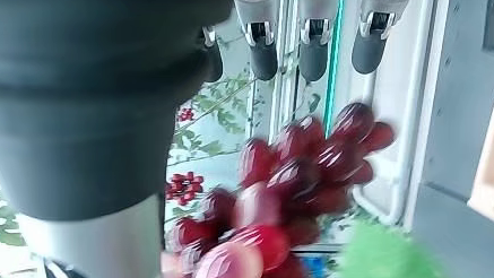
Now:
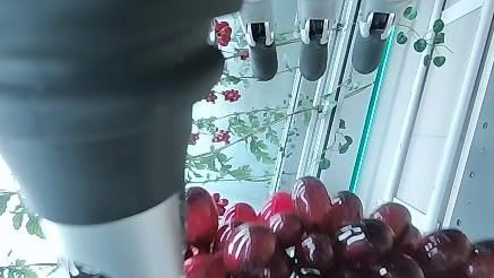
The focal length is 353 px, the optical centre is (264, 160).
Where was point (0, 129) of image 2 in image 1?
on the gripper
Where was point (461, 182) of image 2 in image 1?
[430, 121]
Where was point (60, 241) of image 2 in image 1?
on the gripper
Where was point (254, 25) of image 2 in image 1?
on the gripper
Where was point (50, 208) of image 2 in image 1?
on the gripper
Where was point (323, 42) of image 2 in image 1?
on the gripper
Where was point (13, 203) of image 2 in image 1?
out of view
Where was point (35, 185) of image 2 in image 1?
on the gripper
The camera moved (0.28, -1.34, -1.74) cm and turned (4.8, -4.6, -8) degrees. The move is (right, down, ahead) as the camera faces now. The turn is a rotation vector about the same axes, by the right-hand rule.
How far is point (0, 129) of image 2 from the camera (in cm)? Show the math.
In image 1: it moves with the camera, so can't triangulate
Depth by eye ≈ 5.6 cm
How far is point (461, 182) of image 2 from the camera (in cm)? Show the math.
In image 1: (430, 121)
Lens distortion: small
Without the rotation = (430, 121) rotated by (-4.8, 4.6, 8) degrees = (467, 176)
Parallax in x = 467 - 461 = 6 px, too small to triangulate
Depth by eye ≈ 73.3 cm
